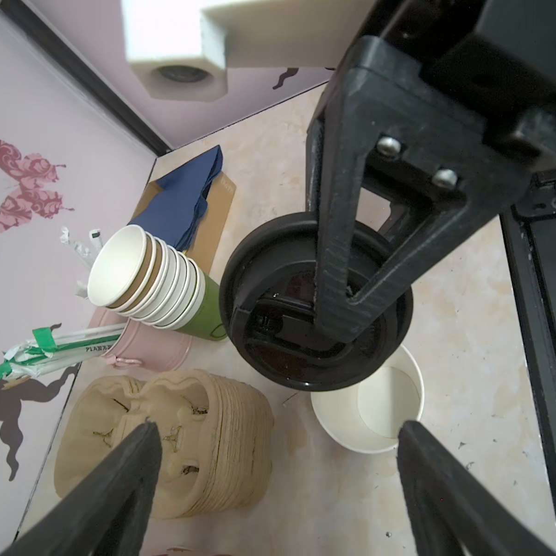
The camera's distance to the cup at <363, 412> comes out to 32.2 centimeters.
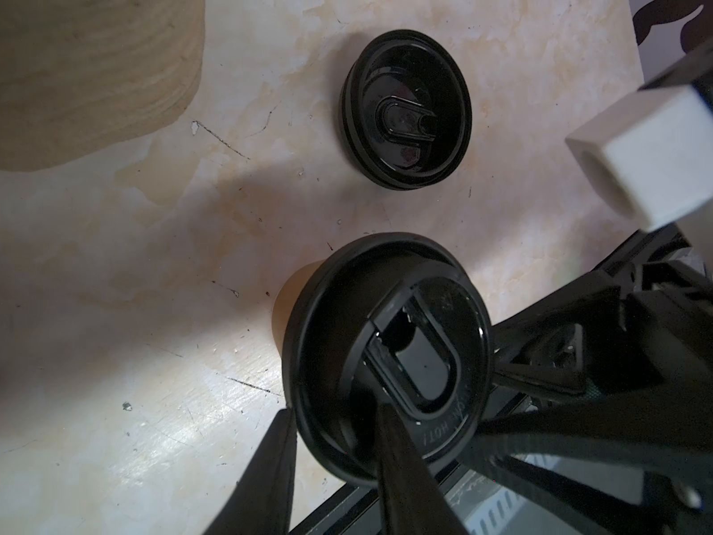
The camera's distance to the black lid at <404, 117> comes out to 20.4 centimeters.
